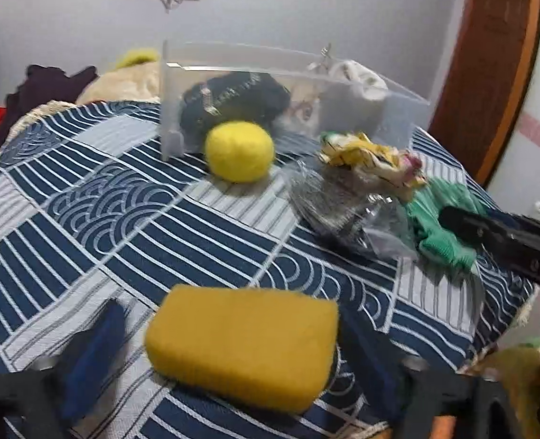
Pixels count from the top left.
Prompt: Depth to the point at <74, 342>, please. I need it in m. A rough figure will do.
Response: 0.07 m

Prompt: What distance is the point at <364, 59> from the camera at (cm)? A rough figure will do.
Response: 163 cm

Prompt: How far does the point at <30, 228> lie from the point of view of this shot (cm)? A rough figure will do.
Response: 14 cm

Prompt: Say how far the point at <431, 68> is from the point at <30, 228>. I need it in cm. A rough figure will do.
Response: 250 cm

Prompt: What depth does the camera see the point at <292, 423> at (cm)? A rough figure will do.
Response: 9 cm

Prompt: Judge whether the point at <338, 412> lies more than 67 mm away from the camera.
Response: yep

